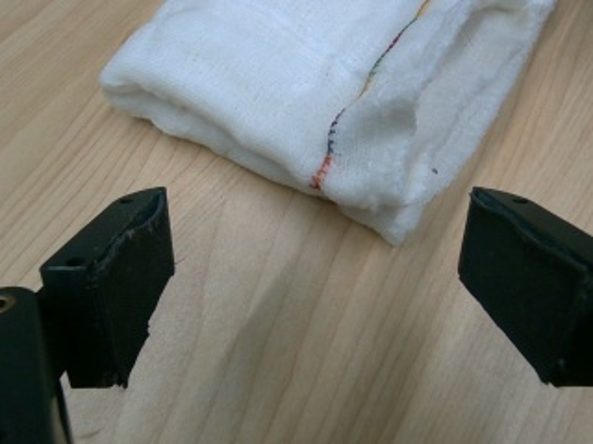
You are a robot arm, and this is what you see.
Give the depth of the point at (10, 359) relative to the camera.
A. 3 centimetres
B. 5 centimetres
B.
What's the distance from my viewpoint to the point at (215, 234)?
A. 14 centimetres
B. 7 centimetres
A.
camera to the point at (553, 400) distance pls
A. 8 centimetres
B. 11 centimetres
B.
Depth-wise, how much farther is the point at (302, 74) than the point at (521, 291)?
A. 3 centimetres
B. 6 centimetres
B.
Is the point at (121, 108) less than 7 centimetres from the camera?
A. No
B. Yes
A.
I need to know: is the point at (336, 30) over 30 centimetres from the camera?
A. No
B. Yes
A.
